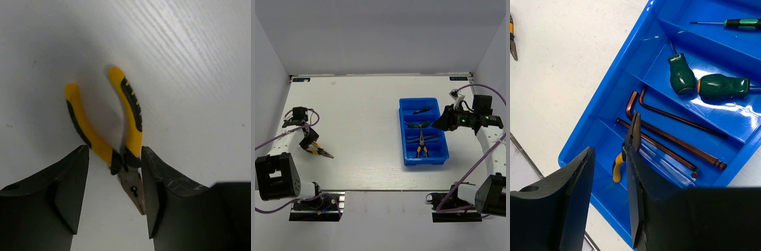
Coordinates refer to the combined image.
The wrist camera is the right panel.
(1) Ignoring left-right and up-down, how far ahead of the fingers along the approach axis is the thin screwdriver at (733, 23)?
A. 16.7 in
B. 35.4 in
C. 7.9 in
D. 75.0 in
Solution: C
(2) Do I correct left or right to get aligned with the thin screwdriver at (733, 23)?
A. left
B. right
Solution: B
